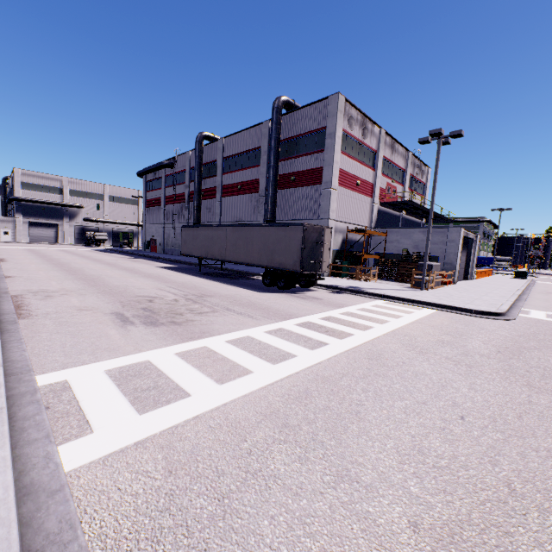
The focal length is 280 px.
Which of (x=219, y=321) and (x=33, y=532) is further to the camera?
(x=219, y=321)

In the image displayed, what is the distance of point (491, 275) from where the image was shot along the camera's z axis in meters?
40.8

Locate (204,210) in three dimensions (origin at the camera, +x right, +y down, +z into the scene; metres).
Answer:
(-9.51, -8.82, 36.91)

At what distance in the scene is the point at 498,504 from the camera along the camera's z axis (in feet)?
9.67

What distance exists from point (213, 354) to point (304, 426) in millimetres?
3050

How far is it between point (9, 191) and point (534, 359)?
104m

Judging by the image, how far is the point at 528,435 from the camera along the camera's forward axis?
417 cm

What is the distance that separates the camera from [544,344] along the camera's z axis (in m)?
8.87

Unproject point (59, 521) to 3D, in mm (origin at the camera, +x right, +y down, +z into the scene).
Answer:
(-1910, 2160, 2430)

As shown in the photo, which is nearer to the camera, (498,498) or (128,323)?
(498,498)

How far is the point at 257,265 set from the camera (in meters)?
18.2

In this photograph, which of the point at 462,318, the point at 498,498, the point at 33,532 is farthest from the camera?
the point at 462,318

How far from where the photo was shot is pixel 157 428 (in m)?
3.81

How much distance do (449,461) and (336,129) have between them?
23965 mm

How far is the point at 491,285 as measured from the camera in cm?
2575

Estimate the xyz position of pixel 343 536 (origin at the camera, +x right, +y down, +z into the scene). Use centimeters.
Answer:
(62, 238, 252)

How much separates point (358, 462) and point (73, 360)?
572 centimetres

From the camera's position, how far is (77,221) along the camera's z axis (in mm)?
64812

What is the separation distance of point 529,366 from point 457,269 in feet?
65.5

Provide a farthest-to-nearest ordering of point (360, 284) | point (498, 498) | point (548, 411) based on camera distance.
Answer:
1. point (360, 284)
2. point (548, 411)
3. point (498, 498)

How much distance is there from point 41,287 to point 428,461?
16092 millimetres

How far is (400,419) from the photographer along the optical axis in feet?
14.3
